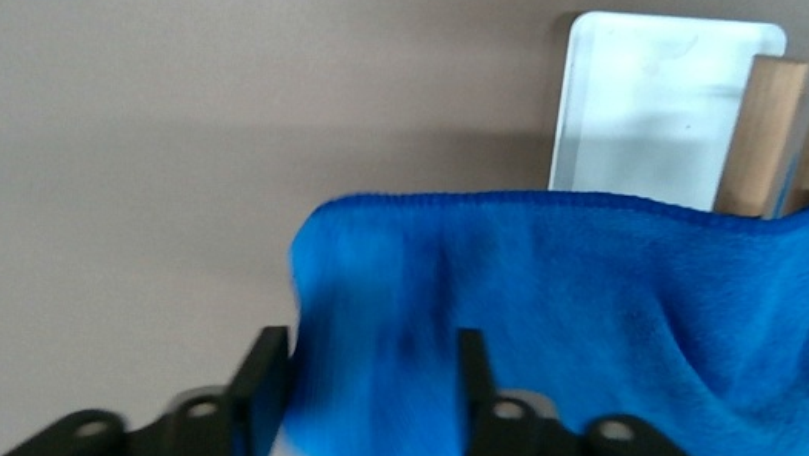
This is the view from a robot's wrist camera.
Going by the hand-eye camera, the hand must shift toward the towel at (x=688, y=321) up.
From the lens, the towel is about 164 millimeters away.
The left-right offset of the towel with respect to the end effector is 88 millimeters right.
